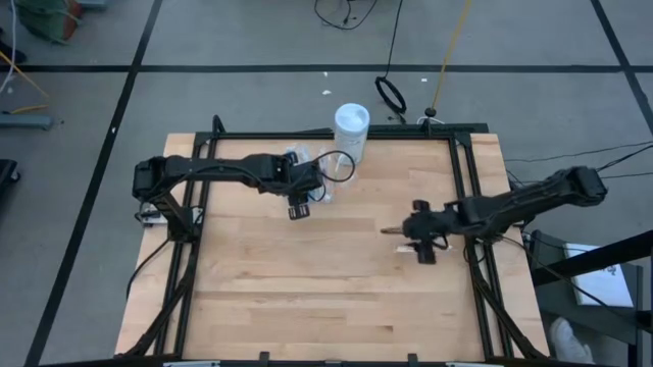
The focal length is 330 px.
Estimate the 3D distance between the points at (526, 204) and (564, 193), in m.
0.073
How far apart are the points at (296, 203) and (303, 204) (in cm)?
2.3
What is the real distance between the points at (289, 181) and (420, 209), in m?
0.393
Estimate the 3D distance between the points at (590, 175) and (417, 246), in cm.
41.9
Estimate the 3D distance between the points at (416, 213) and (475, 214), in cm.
18.4
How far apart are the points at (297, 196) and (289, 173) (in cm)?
14.7
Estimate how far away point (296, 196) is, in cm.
87.4
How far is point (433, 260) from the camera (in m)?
0.862
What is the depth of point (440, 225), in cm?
75.3
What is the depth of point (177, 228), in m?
0.896
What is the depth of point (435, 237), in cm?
85.0
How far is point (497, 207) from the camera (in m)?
0.741
